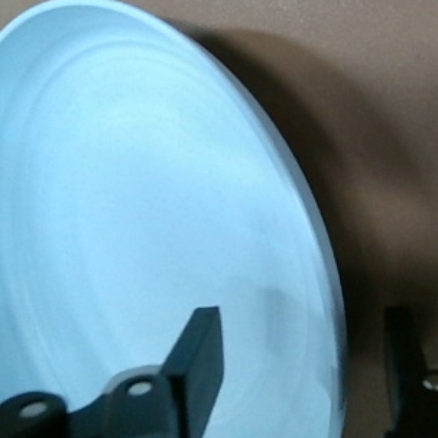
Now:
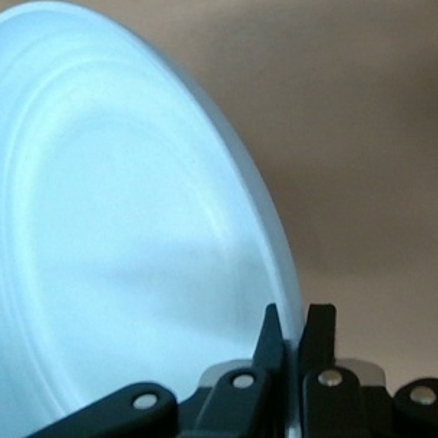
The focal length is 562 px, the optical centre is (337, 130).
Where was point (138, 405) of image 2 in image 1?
on the gripper
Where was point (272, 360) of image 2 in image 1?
on the gripper
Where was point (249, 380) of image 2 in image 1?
on the gripper
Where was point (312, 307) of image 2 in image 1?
on the gripper
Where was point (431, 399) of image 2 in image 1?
on the gripper
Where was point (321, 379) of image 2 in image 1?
on the gripper
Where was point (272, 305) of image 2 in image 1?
on the gripper
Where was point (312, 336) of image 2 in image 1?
on the gripper
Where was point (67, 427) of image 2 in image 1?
on the gripper
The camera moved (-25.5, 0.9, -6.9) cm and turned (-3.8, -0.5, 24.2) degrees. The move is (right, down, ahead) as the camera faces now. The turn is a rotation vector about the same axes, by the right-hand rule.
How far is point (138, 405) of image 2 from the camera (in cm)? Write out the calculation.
In image 1: it moves with the camera, so can't triangulate
Depth by eye ≈ 10.7 cm
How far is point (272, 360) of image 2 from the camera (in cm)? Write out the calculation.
In image 1: it moves with the camera, so can't triangulate
Depth by eye ≈ 12.7 cm
